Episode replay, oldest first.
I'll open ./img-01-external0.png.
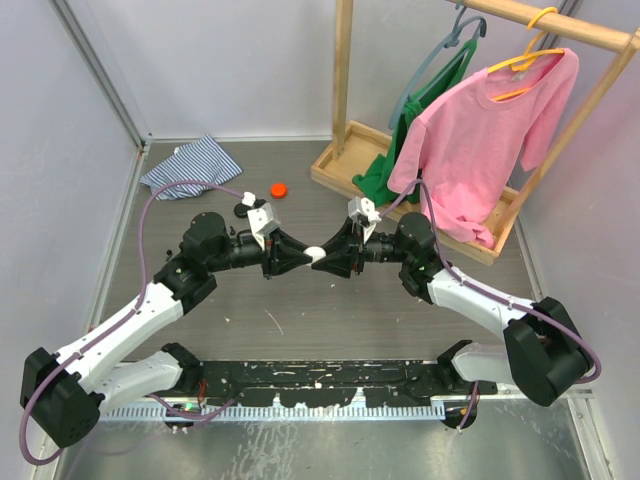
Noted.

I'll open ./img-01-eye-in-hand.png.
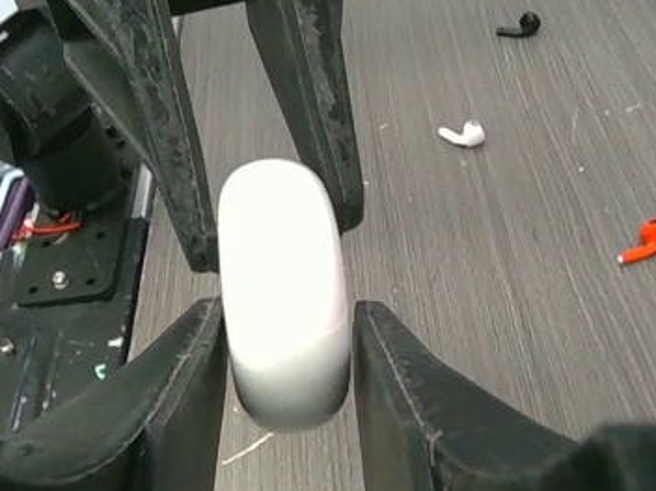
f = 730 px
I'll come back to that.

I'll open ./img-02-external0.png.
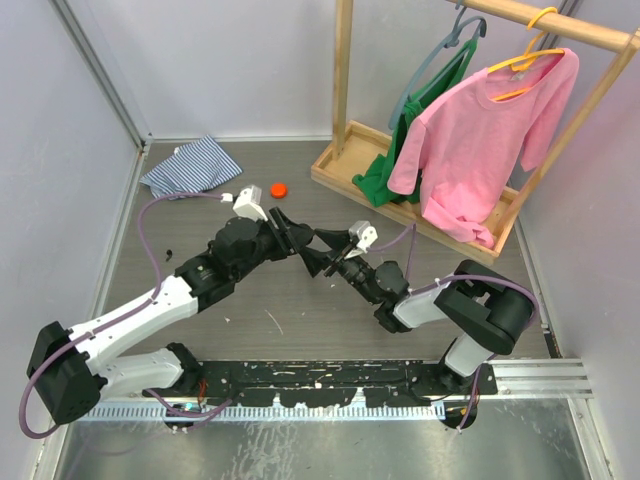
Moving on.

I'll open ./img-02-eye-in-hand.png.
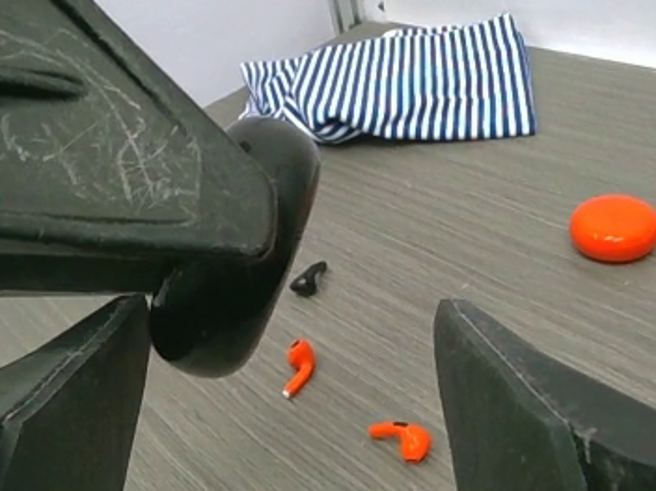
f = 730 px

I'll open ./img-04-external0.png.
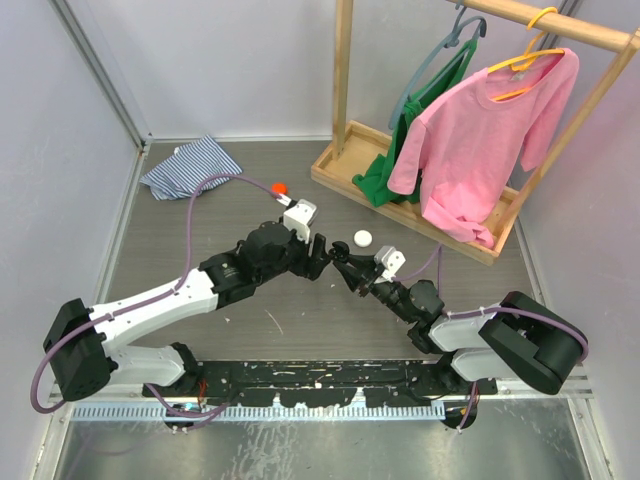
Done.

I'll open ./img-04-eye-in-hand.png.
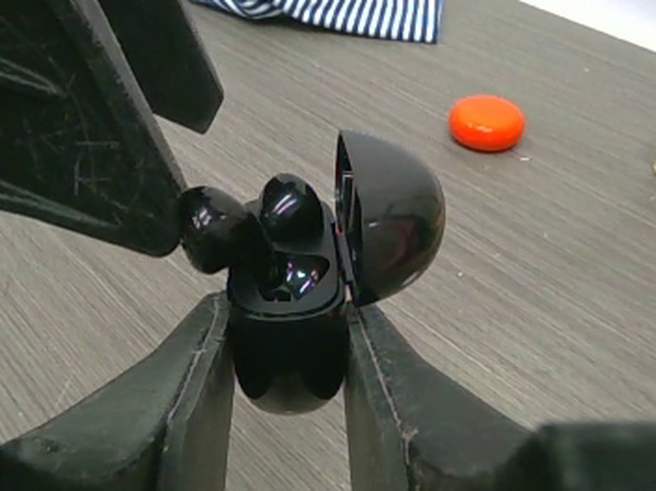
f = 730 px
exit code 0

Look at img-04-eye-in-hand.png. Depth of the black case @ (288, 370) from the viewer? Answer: 4.8 inches or so.
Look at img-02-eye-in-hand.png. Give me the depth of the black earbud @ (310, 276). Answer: 17.8 inches.
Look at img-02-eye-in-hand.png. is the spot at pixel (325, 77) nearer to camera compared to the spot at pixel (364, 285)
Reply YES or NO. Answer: NO
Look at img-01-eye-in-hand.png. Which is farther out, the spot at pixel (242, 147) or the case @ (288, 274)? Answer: The spot at pixel (242, 147) is the farther one.
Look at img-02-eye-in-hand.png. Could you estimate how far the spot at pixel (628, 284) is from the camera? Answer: The depth is 16.1 inches.
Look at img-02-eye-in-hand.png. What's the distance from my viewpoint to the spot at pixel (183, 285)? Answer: Depth: 4.8 inches.
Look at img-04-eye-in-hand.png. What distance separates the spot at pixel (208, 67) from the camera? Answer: That's 7.4 inches.
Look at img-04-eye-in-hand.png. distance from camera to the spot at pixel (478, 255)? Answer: Estimated at 16.0 inches.
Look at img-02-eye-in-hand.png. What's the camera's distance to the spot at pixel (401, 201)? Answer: 20.4 inches, roughly.
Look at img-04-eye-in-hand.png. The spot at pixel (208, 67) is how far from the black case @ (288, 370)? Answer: My estimate is 3.8 inches.
